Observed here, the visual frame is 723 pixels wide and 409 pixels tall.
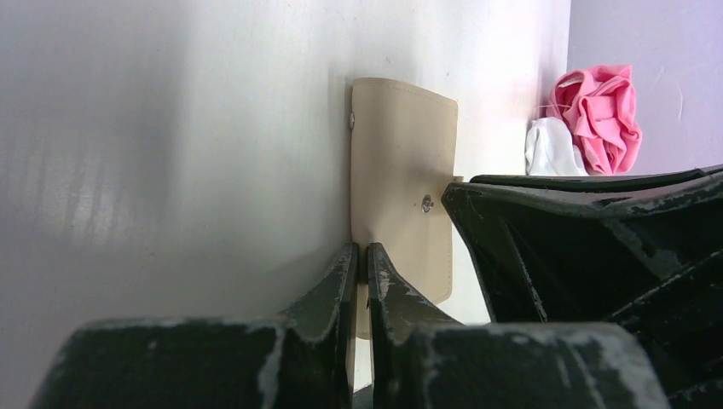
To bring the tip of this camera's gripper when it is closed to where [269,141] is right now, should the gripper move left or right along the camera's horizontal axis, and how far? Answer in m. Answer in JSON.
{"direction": "left", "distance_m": 0.028}

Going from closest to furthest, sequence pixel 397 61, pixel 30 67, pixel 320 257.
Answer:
pixel 30 67 < pixel 320 257 < pixel 397 61

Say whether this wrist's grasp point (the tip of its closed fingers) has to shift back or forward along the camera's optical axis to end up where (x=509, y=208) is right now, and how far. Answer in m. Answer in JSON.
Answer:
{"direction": "back", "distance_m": 0.022}

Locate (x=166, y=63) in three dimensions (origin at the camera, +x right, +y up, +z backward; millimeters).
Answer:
(-48, 34, -88)

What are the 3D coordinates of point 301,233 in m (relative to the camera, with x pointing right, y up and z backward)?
(-0.023, -0.010, -0.128)

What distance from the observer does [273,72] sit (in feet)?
0.376

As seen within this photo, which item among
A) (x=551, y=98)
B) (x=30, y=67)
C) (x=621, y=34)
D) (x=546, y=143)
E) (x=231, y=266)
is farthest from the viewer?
(x=621, y=34)

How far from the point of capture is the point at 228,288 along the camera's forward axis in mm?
105

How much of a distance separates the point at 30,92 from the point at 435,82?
0.595ft

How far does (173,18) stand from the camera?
0.290 ft

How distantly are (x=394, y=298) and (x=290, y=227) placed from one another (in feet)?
0.163

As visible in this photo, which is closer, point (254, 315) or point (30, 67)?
point (30, 67)

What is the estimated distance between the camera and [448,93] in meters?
0.226

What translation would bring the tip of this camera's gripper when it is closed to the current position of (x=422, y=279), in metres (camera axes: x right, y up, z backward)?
(0.028, -0.016, -0.024)

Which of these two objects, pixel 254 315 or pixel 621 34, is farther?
pixel 621 34

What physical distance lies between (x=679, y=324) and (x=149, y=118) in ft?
0.409

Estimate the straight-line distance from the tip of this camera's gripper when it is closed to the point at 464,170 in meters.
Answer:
0.132

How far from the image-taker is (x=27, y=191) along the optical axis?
0.068 m

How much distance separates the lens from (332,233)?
5.61 inches

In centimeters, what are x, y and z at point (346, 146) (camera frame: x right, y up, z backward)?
(-0.8, 2.3, -14.7)

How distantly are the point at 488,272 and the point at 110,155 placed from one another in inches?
4.92

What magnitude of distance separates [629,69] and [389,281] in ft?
1.642

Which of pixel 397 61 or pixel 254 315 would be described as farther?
pixel 397 61

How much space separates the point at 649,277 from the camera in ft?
0.284

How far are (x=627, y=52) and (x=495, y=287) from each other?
71.1 cm

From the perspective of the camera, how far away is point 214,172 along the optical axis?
10.0 cm

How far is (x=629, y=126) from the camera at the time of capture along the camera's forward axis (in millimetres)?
445
